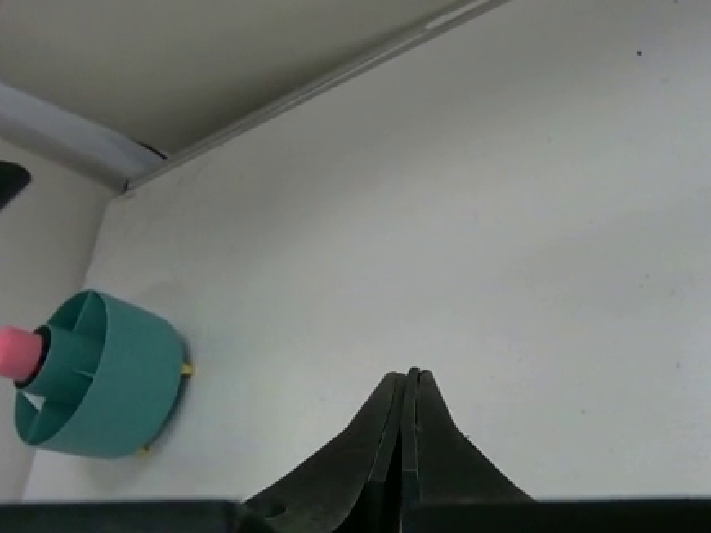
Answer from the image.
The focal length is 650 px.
(1) Please work out how wide the teal cup is. Report lengths in cm.
Solution: 11.3
(2) what depth is the teal cup at
Report lengths in cm.
Solution: 54.3
